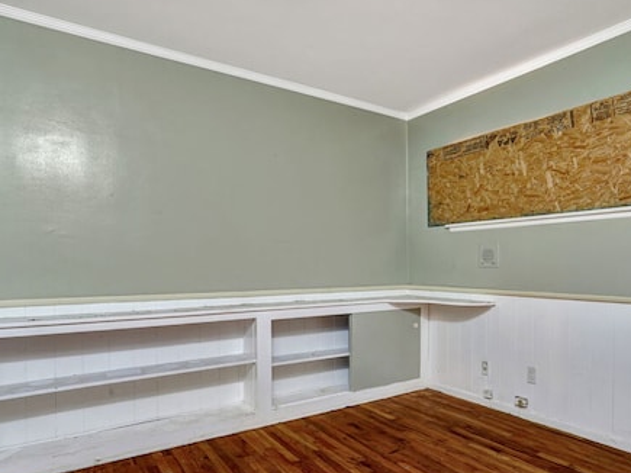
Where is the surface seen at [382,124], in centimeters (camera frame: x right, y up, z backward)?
(68, 110, -425)

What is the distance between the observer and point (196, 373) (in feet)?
10.8

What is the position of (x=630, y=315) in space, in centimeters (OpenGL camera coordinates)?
(196, -49, -242)

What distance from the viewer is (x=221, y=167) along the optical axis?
3447mm

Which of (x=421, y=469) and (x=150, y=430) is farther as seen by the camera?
(x=150, y=430)

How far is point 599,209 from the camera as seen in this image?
103 inches

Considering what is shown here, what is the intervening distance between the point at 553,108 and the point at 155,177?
2873 millimetres

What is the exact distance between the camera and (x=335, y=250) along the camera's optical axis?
391 centimetres

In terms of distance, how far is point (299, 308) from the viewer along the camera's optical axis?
3.30 meters

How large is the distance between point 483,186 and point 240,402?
2.64m

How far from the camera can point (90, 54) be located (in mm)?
3097

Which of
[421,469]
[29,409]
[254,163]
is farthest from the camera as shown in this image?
[254,163]

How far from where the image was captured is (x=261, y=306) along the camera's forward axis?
3227 mm

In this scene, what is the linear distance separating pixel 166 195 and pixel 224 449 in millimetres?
1786

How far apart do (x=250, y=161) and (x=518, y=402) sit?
2819 millimetres

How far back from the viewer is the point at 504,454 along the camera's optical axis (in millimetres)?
2461

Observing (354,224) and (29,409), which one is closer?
(29,409)

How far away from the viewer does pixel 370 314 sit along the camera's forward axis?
3.67 metres

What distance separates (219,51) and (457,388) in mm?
3303

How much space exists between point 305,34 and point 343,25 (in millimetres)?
277

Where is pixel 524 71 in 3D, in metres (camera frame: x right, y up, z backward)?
(1.60, 1.26, -3.19)

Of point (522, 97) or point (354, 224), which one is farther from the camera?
point (354, 224)

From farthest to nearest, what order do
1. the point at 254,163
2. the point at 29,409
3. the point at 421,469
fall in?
the point at 254,163, the point at 29,409, the point at 421,469
